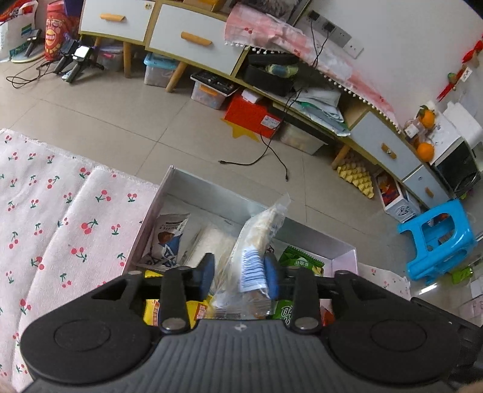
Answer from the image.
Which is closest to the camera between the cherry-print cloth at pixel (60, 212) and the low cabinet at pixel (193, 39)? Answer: the cherry-print cloth
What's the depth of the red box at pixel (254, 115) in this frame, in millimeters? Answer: ~873 millimeters
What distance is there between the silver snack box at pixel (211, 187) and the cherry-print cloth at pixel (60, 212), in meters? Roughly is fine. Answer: ~0.16 meters
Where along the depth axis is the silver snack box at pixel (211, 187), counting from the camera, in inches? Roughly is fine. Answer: ~8 inches
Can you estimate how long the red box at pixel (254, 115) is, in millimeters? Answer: ~223 millimeters
